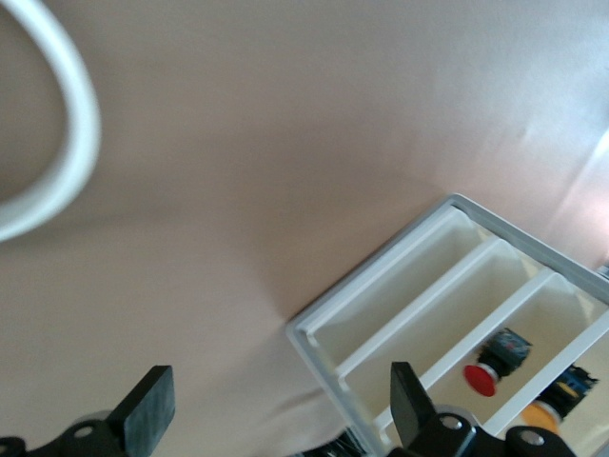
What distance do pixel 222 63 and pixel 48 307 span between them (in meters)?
0.23

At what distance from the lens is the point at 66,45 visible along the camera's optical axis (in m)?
0.19

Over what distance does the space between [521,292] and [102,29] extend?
1.440 feet

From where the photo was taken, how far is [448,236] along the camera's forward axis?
491 mm

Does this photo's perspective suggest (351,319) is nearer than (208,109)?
No

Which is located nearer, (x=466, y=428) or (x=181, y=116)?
(x=466, y=428)

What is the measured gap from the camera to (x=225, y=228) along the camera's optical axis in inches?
12.78

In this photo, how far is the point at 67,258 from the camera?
0.27 meters

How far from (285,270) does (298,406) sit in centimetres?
33.5

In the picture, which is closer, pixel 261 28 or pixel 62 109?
pixel 62 109

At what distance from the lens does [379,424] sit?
1.200 feet

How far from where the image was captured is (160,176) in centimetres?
26.7

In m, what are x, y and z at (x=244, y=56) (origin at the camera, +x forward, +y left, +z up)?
(0.250, 0.043, 0.120)

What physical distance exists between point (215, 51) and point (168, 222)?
132mm

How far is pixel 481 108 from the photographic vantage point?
414 millimetres

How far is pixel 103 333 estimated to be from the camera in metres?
0.32

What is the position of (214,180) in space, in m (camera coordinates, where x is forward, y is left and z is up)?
(0.292, 0.074, 0.041)
